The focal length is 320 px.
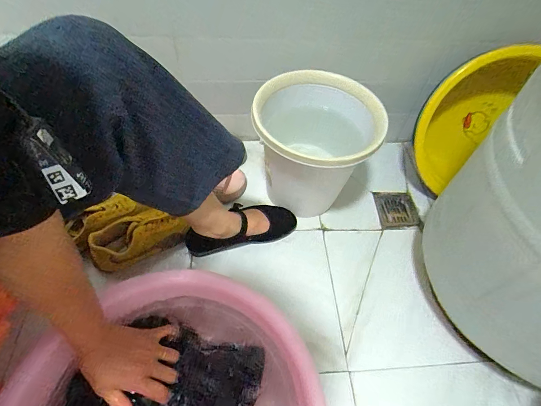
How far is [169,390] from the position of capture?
45.2 cm

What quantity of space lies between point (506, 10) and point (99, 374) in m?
0.938

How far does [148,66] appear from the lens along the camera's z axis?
0.329m

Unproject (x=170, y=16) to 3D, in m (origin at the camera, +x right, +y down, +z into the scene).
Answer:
(-0.195, -0.363, 0.614)

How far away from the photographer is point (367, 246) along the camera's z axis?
735mm

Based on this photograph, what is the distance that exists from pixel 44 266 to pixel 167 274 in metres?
0.200

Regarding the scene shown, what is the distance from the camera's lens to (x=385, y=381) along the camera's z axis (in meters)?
0.573

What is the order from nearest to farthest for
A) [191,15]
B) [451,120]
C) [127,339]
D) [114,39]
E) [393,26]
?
[114,39], [127,339], [191,15], [393,26], [451,120]

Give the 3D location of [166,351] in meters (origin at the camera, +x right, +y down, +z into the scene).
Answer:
(-0.156, 0.224, 0.475)

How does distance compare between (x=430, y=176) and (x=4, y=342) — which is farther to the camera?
(x=430, y=176)

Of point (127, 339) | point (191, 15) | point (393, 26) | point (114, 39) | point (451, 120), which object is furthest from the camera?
point (451, 120)

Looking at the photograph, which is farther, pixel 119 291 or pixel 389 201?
pixel 389 201

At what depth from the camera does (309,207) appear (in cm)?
72.9

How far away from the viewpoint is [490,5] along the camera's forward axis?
600 mm

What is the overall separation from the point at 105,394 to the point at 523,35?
102.1cm

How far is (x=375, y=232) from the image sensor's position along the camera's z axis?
0.753 m

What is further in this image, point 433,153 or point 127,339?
point 433,153

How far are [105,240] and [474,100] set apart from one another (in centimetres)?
87.4

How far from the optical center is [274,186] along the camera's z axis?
70.4cm

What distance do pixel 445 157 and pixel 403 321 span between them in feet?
1.390

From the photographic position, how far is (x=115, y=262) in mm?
621

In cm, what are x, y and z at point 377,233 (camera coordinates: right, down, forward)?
(25.6, 7.3, 75.3)

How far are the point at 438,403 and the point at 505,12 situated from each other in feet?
2.460
